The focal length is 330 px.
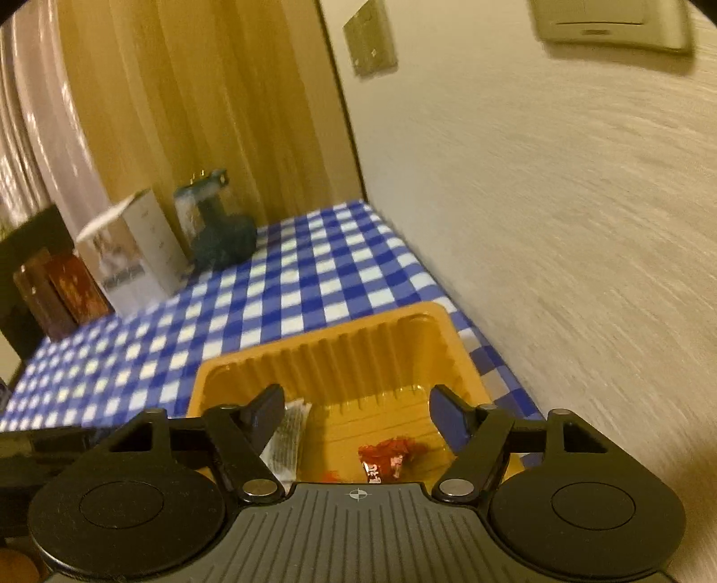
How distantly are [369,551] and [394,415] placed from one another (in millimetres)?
229

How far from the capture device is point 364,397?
0.29m

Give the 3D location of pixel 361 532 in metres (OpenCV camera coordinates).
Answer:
(0.001, 0.036, 0.046)

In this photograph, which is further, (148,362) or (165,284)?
(165,284)

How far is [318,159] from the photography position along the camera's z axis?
60.2 centimetres

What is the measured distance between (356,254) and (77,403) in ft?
1.64

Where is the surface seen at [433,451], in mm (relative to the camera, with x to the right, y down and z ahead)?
(57, 105, 230)

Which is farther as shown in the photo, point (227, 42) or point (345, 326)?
point (227, 42)

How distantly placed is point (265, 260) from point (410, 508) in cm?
53.3

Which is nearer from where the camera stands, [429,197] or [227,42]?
[429,197]

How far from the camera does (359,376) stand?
0.28 m

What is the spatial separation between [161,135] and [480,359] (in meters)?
0.64

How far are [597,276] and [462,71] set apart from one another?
163 mm

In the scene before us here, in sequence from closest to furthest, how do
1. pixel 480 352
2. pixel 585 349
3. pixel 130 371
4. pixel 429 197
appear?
pixel 585 349
pixel 480 352
pixel 429 197
pixel 130 371

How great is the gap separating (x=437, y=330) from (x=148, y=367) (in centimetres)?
38.6

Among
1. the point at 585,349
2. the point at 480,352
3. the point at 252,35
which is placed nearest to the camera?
the point at 585,349

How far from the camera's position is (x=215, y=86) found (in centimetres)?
46.9

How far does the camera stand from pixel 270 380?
0.898 feet

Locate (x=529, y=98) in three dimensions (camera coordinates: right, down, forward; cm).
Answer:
(9.3, -11.4, 13.7)

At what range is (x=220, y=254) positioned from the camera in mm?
537

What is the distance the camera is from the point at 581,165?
0.12 metres

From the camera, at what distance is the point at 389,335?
0.27 meters

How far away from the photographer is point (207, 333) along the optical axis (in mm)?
423
